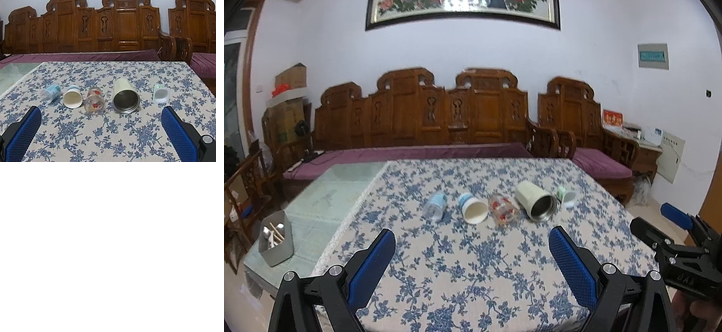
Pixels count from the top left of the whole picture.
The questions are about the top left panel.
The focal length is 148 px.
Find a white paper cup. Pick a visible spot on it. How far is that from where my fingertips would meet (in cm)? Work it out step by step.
Where the fingertips would meet: at (102, 107), depth ≈ 12.9 cm
White paper cup: at (73, 97), depth ≈ 51.9 cm
Forward = object depth − fingertip depth = 51.9 − 12.9 = 39.0 cm
Right of the fingertips ≈ -10.2 cm
Down from the fingertips ≈ 7.3 cm
Total distance = √(forward² + right² + down²) = √(39.0² + (-10.2)² + 7.3²) = 41.0 cm
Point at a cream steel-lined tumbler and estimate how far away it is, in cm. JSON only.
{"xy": [125, 95], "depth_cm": 48.5}
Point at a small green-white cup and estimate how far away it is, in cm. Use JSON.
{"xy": [161, 93], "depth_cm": 50.1}
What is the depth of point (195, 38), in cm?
136.8
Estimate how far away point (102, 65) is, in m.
0.90
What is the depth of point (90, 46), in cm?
163.0
